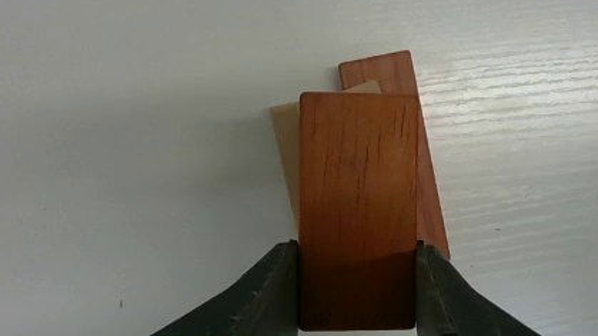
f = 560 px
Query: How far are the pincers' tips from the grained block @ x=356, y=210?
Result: 0.6 inches.
